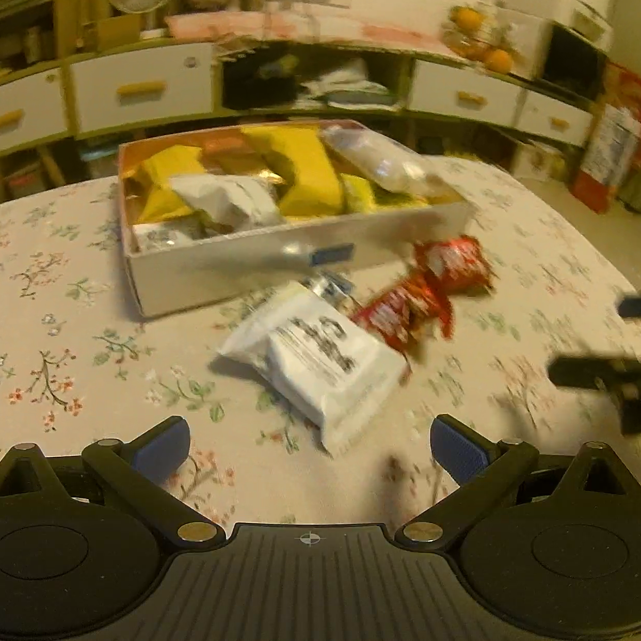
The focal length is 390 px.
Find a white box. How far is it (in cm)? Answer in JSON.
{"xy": [228, 275], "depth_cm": 22.3}
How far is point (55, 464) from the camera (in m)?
0.079
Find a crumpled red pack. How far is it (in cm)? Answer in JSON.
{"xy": [398, 310], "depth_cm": 20.0}
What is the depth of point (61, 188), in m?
0.331
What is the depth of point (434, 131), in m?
1.199
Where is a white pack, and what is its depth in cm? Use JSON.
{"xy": [321, 362], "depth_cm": 18.2}
